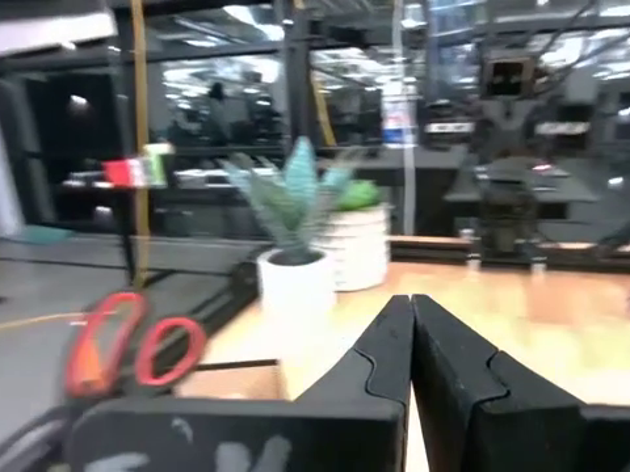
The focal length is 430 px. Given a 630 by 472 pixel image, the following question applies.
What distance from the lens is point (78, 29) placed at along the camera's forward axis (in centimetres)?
372.1

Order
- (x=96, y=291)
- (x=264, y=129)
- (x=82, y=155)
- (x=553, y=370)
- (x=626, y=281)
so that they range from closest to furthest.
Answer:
(x=553, y=370) → (x=626, y=281) → (x=96, y=291) → (x=264, y=129) → (x=82, y=155)

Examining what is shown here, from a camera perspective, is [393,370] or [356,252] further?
[356,252]

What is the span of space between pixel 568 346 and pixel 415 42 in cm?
110.2

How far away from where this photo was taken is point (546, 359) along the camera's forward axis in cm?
44.0

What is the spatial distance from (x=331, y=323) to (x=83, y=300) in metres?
2.780

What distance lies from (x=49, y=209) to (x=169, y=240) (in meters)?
1.291

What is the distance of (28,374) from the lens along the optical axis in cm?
207.4

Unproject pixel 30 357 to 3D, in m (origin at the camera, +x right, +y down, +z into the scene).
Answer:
(-1.394, 0.601, 2.235)

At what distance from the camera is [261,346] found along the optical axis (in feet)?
1.697

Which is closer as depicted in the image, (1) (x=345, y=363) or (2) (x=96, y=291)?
(1) (x=345, y=363)

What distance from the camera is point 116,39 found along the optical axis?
12.091 ft

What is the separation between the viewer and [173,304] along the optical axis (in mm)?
2748

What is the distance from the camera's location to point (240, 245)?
384.4cm

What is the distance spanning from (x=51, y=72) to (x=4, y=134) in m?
0.818

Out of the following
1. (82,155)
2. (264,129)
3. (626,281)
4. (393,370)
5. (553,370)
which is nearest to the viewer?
(393,370)

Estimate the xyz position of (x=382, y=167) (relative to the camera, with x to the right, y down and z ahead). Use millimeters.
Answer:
(176, -178, 1088)

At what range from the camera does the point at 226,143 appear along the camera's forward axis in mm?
3607

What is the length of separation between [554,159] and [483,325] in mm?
222

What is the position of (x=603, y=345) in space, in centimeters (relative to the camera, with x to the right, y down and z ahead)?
(33.4, 12.7, 45.6)

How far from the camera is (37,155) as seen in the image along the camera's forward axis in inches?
166.27

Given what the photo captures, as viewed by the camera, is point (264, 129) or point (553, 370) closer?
point (553, 370)

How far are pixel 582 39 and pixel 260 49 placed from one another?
2.359m
